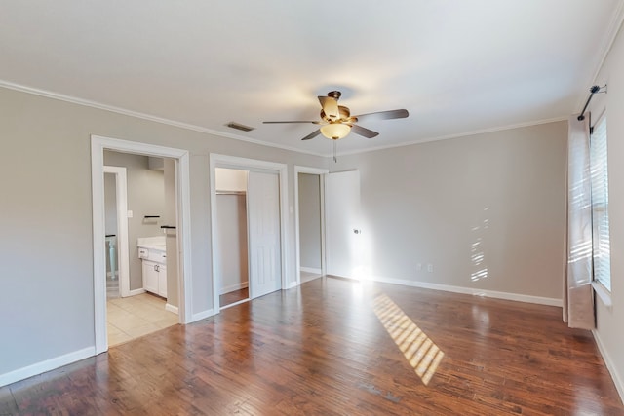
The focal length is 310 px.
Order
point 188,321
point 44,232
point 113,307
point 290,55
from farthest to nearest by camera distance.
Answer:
point 113,307 → point 188,321 → point 44,232 → point 290,55

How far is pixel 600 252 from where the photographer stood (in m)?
2.85

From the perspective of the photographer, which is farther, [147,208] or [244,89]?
[147,208]

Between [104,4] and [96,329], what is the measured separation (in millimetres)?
2779

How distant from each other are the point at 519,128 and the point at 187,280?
4.69 meters

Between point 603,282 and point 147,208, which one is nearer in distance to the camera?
point 603,282

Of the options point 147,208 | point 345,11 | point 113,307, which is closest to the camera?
point 345,11

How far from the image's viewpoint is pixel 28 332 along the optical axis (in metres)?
2.56

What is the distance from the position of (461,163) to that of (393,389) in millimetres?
3453

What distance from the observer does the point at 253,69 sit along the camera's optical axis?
2.34 meters

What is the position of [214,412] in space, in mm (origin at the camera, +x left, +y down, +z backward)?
(664, 1387, -2074)

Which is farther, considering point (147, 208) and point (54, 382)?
point (147, 208)

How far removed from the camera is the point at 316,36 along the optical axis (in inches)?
75.5

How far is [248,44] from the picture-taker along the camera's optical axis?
6.52 ft

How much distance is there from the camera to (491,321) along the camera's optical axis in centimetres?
350

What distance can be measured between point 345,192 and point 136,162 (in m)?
3.66

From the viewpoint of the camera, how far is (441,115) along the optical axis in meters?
3.59

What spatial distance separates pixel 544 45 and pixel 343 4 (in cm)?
148

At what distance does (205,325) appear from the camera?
11.8 feet

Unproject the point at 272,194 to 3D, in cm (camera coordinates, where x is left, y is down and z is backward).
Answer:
(65, -22, -501)

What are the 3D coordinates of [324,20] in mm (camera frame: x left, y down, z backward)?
(-70, -1081, -1768)

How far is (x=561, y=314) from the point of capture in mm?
3625

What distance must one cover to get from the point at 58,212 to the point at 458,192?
4.84 metres
